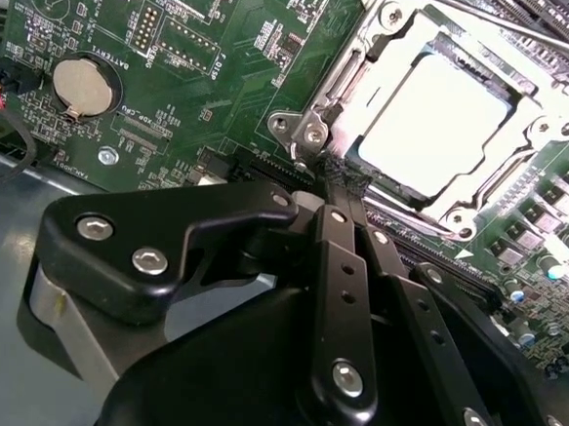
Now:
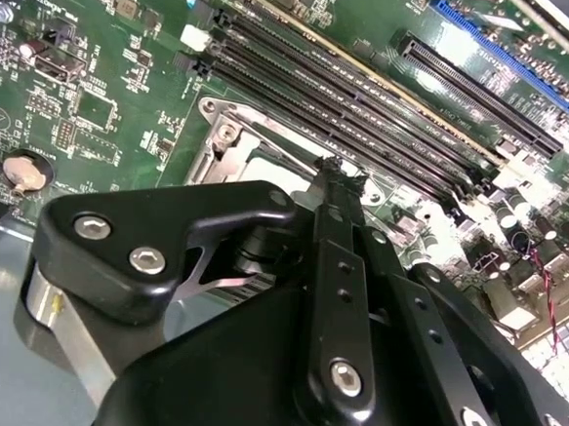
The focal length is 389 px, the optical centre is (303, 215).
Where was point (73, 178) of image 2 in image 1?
[148, 101]
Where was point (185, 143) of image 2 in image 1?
[320, 42]
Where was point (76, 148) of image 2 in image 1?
[160, 50]
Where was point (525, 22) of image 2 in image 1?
out of view
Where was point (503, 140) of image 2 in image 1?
out of view
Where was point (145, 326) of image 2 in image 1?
on the gripper
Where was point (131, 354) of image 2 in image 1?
on the gripper
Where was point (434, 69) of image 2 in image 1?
out of view
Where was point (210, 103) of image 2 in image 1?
out of view
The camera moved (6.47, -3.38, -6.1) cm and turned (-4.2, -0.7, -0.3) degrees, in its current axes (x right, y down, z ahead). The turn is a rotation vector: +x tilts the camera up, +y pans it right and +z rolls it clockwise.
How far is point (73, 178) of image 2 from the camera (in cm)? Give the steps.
Same point in image 1: (148, 101)
Lens distortion: small
Without the rotation = (148, 101) rotated by (4.2, 0.7, 0.3) degrees = (150, 69)
Disparity in y = 69 - 178 = -109 px
Pixels from centre = 69 - 215 = -146 px
Depth = (focal length · move down - pixels from centre · move ahead) / disparity = (389 · (-3.38) - (-146) · (-6.1)) / (-109) = (-1314.82 - 890.6) / (-109) = -2205.42 / (-109) = 20.2 cm
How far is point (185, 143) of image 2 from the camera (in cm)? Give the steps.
Same point in image 1: (320, 42)
Lens distortion: small
Without the rotation = (320, 42) rotated by (4.2, 0.7, 0.3) degrees = (326, 7)
Disparity in x = 326 - 185 = 141 px
Pixels from centre = 326 - 303 = 23 px
Depth = (focal length · move right - pixels from centre · move ahead) / disparity = (389 · 6.47 - 23 · (-6.1)) / 141 = (2516.83 - (-140.3)) / 141 = 2657.13 / 141 = 18.8 cm
